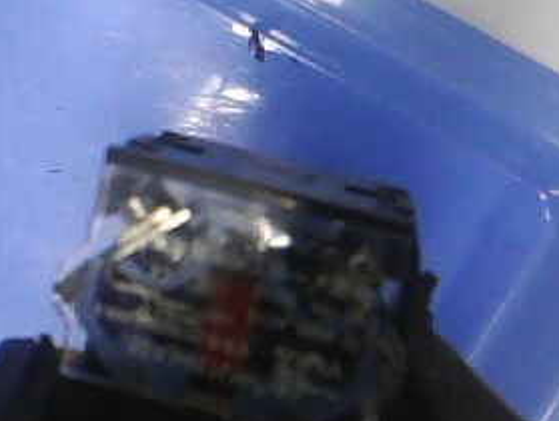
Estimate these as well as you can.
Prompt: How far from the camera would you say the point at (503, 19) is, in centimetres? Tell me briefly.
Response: Relative to the camera, the point at (503, 19) sits at a depth of 24.7 centimetres.

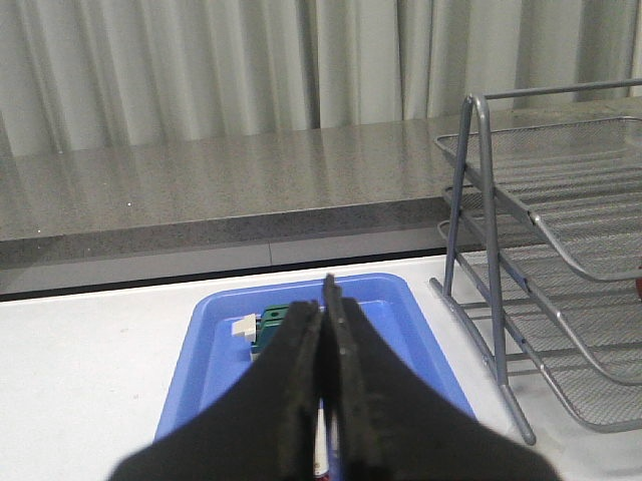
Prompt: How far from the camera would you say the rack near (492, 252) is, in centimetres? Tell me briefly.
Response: Relative to the camera, the rack near (492, 252) sits at a depth of 43.0 centimetres.

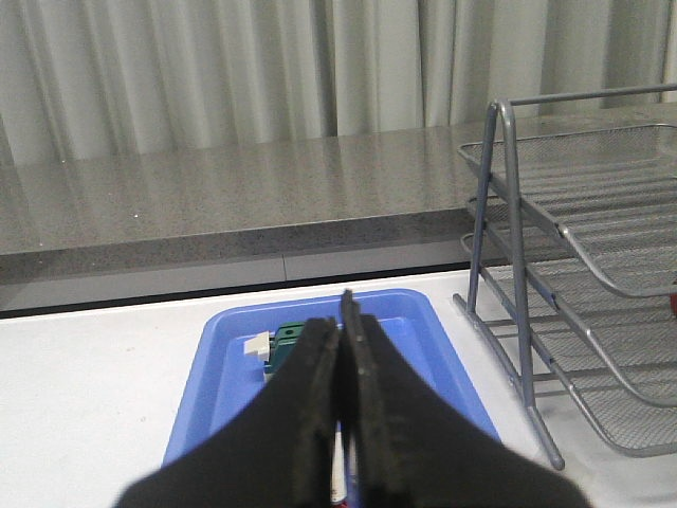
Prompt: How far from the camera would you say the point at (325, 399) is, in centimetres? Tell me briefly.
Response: Relative to the camera, the point at (325, 399) sits at a depth of 9.0 centimetres.

